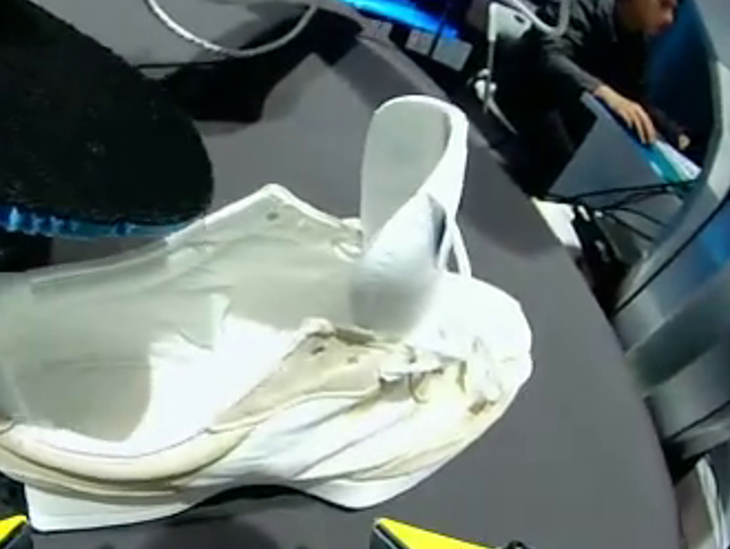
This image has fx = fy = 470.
Query: What is the distance between the camera and pixel (313, 191)?
Result: 0.351 meters
Query: Who's farther from the camera here, pixel (120, 111) or pixel (381, 306)?
Result: Pixel (381, 306)
Query: what depth is pixel (122, 275) at
Result: 0.146 meters
Query: How far is pixel (512, 118) located from pixel (89, 313)?
Result: 1.640 meters
Query: Along the viewing direction, how far away is pixel (89, 313)?
Result: 0.136 meters
